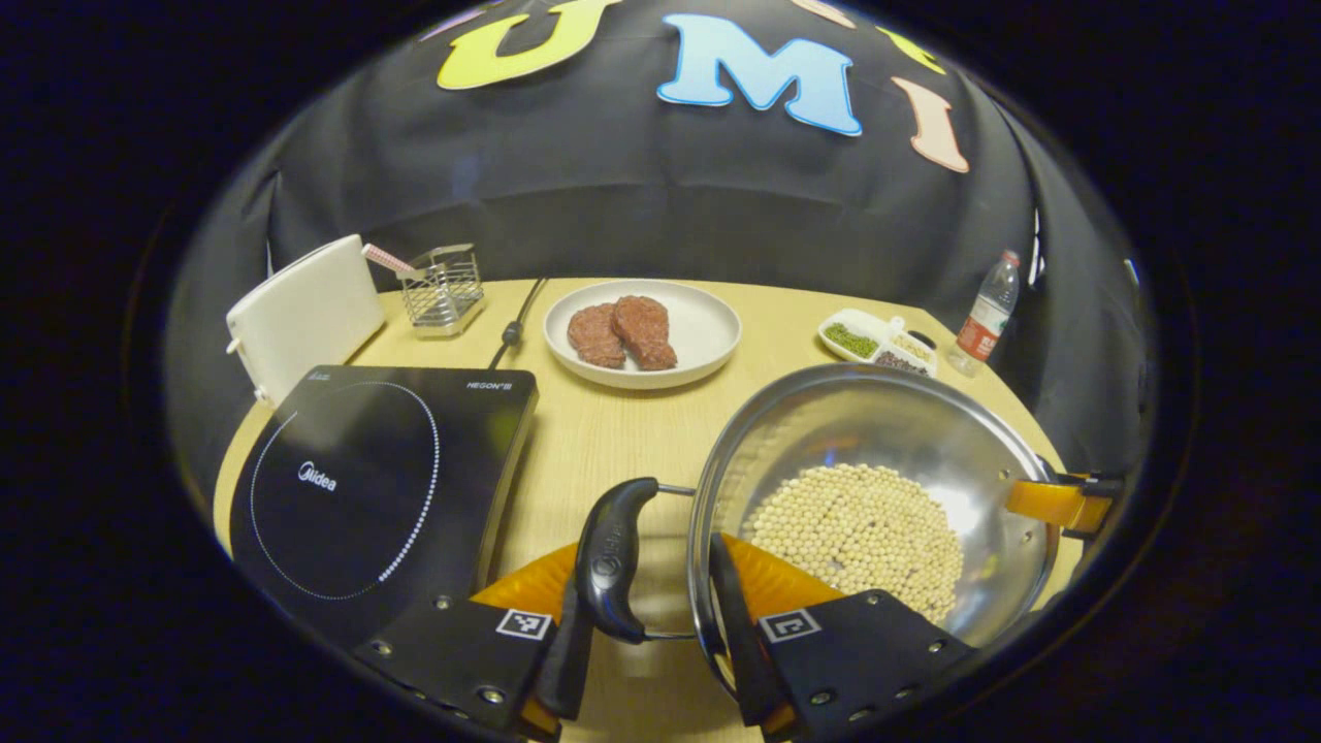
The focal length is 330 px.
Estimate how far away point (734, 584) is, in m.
0.09
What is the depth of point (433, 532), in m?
0.12
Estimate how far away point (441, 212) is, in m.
0.41
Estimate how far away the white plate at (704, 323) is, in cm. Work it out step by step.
True size ~ 21.5 cm
Opposite edges: (545, 334), (740, 334)
Size in pixels = 740 - 545 = 195 px
Depth = focal length * true size / size in pixels = 330 * 21.5 / 195 = 36.4 cm
